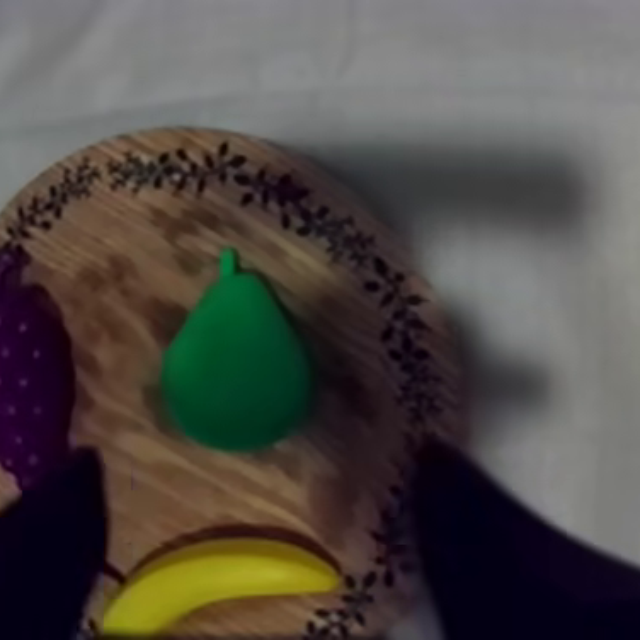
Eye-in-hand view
Q: Let me know whether the pear at column 237, row 383 exceeds 5 centimetres in width. (Y/N)
A: Y
Q: Which sits in front relative to the camera, the pear at column 237, row 383 or the round wooden board at column 121, row 220?
A: I'd say the pear.
